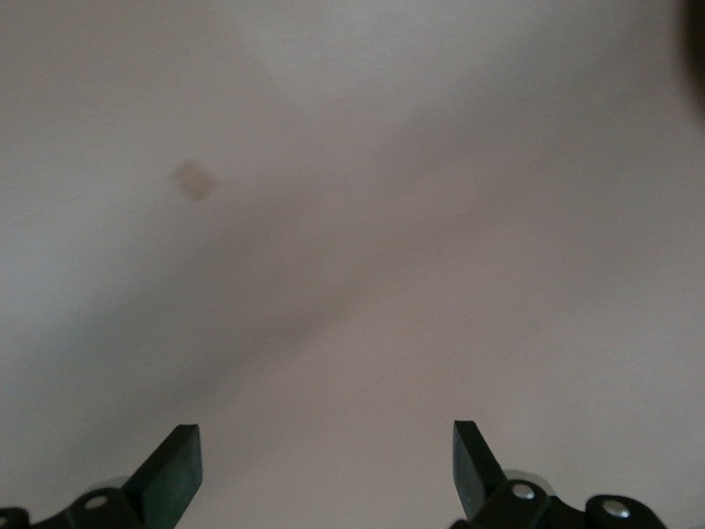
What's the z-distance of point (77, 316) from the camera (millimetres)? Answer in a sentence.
The distance between the lens and point (77, 316) is 366 millimetres.

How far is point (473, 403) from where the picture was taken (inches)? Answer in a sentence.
Point (473, 403) is at a depth of 18.3 inches.

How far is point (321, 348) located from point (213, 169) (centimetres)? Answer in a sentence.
The Euclidean distance from point (321, 348) to point (213, 169) measures 19.0 centimetres.

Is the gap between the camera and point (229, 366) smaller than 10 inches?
No

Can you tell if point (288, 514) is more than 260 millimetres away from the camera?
Yes

